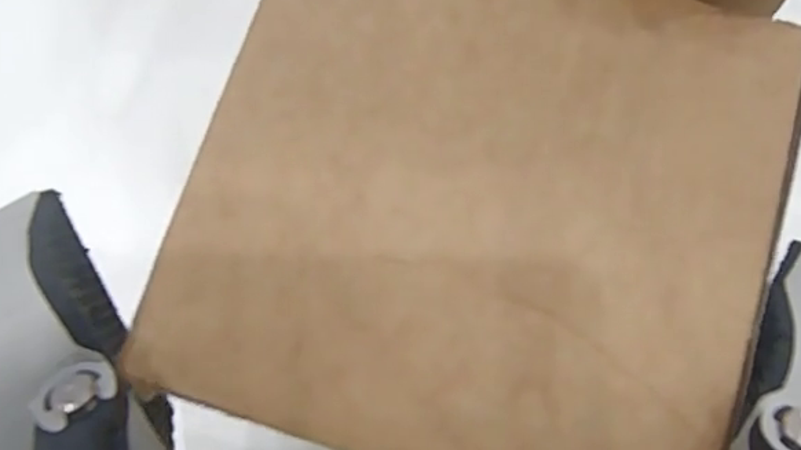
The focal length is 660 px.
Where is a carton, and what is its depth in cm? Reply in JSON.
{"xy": [476, 225], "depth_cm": 9.2}
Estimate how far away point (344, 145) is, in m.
0.095
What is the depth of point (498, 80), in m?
0.100
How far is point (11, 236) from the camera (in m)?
0.092
